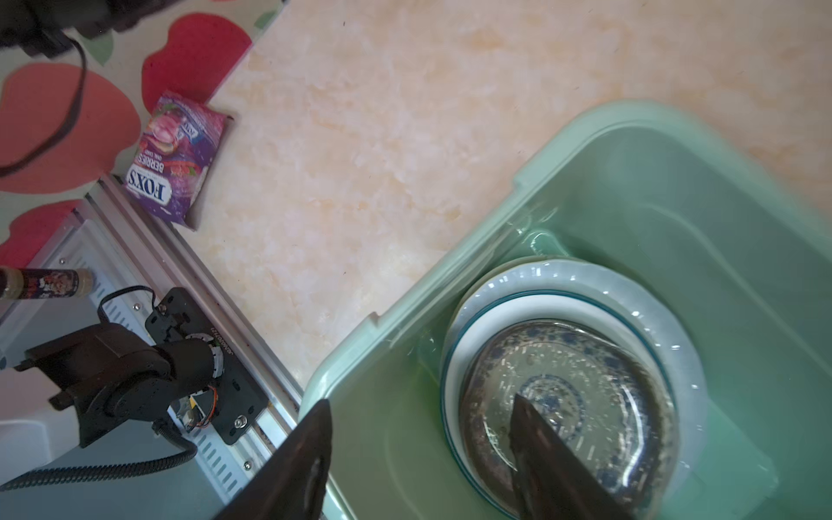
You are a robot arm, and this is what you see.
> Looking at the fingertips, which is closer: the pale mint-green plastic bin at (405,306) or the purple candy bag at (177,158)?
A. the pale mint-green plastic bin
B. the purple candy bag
A
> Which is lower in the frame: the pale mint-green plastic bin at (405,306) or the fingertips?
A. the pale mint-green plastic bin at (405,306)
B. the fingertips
B
